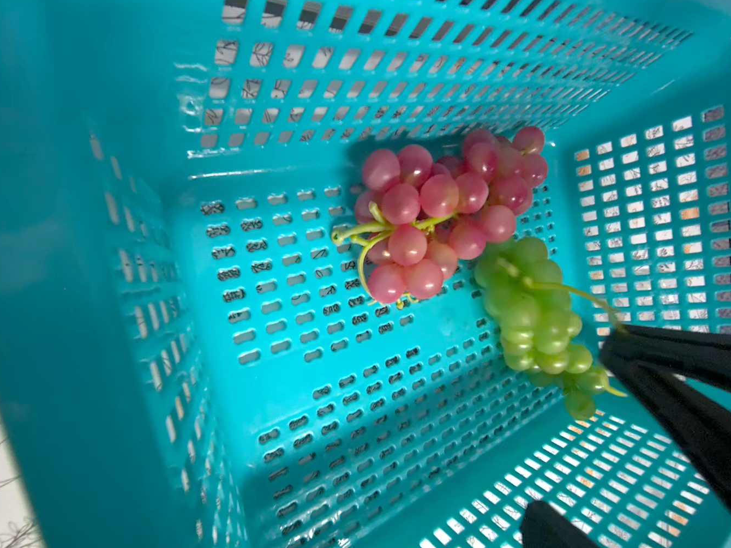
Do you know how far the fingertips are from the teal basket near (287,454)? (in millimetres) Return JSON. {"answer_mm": 86}
